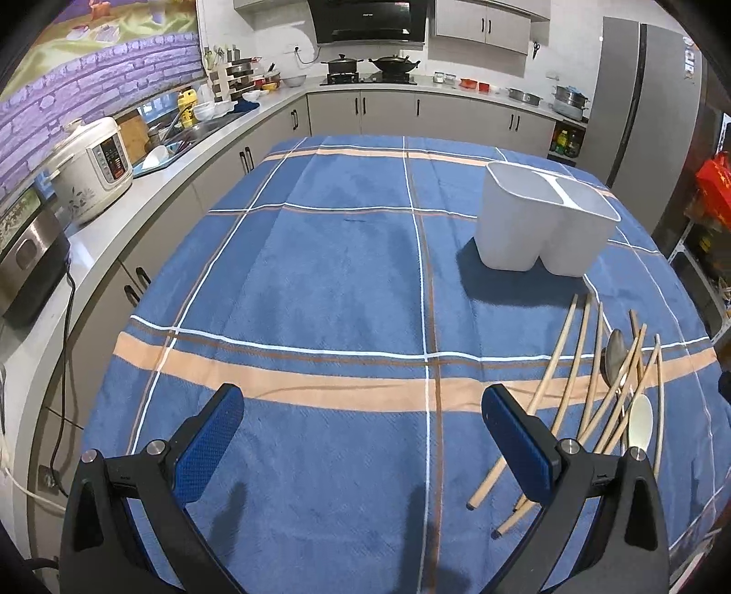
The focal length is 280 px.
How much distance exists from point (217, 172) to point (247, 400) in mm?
900

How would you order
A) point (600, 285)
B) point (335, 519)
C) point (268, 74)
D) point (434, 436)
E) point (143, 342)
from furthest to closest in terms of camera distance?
point (268, 74)
point (600, 285)
point (143, 342)
point (434, 436)
point (335, 519)

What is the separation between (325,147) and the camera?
0.493 meters

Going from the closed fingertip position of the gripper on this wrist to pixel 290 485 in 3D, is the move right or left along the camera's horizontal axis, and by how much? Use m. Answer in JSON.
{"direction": "left", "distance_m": 0.047}

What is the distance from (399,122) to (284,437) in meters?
2.169

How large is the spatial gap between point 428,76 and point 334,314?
2621 millimetres

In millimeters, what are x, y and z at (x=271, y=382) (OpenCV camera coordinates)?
(-69, 58, 197)

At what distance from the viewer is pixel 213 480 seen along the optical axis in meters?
0.145

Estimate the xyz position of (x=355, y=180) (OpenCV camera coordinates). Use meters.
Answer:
(-0.013, -0.185, 0.392)

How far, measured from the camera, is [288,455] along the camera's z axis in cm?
16.2

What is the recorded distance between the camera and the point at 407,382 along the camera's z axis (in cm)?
19.6

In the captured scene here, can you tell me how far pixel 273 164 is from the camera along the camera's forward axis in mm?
454

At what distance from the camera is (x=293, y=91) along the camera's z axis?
1.510m

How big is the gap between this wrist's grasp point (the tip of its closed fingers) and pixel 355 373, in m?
0.073

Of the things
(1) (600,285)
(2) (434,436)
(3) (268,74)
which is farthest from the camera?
(3) (268,74)

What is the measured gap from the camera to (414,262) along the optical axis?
275 millimetres

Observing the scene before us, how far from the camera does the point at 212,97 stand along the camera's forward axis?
128.1 cm

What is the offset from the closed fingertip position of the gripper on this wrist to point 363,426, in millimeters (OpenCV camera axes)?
(0, 46, 46)

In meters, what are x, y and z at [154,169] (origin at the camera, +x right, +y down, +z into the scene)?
(-0.687, -0.443, 0.647)

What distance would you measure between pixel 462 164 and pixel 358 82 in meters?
1.829

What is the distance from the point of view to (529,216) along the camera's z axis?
0.685ft

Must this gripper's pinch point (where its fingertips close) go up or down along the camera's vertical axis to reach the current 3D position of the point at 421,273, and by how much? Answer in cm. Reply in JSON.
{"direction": "up", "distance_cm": 6.4}

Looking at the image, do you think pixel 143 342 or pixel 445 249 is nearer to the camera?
pixel 143 342

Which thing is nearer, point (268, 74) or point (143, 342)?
point (143, 342)

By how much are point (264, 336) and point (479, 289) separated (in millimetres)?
198

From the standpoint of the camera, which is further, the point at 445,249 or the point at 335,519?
the point at 445,249

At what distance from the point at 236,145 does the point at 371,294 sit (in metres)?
1.003
